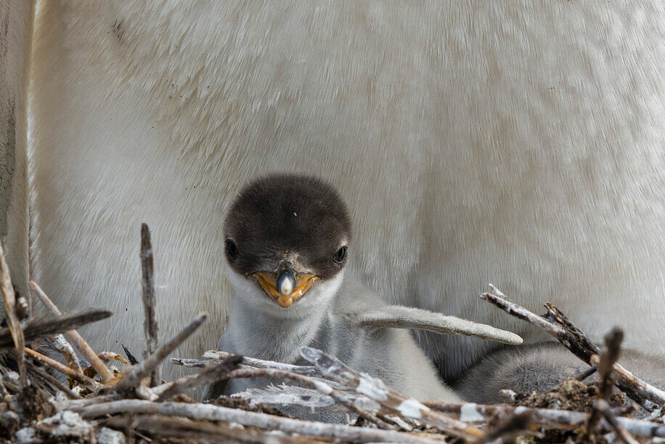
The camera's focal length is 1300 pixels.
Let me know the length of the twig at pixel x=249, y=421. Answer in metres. 0.107 m
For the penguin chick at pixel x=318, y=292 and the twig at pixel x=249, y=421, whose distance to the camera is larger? the penguin chick
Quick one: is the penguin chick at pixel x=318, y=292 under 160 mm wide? yes
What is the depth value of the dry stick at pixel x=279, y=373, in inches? 15.8 in
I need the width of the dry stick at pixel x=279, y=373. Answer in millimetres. 5 mm
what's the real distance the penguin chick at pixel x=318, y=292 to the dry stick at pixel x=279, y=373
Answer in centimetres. 9.6 cm
